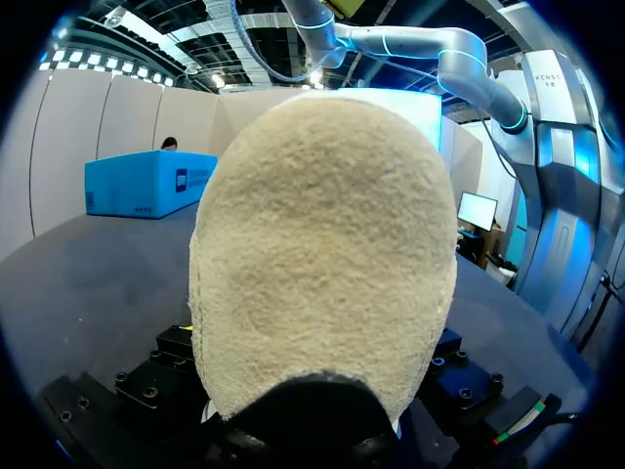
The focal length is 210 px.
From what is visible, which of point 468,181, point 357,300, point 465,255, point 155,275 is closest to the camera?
point 357,300

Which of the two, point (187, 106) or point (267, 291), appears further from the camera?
point (187, 106)

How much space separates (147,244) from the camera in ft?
0.75

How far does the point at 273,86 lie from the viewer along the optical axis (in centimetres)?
425.4

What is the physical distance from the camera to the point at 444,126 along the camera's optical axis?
1799 millimetres

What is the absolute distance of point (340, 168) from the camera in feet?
0.14

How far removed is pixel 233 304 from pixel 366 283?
0.03 m

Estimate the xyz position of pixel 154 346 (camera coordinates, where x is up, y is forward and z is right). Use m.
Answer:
(-0.071, 0.093, -0.103)

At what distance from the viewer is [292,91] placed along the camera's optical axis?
203.9 cm

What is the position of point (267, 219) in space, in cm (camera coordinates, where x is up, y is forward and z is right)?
(0.4, 4.6, -1.0)

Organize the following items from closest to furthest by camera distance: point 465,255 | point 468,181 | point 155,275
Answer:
1. point 155,275
2. point 465,255
3. point 468,181

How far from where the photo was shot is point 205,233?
5.0 cm

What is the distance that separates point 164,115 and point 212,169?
2.14 m

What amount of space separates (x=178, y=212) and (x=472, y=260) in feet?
8.49

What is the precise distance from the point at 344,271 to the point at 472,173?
308.0 cm

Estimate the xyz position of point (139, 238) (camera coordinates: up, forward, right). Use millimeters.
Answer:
(0, 239, -267)

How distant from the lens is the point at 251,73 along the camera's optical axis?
3.67 m

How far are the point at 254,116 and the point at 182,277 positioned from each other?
2.65 metres

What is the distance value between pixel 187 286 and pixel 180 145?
2.65 metres

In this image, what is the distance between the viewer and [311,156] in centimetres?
4.4

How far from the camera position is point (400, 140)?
0.146 feet

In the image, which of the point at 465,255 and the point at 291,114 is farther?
the point at 465,255

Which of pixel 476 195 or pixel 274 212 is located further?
pixel 476 195
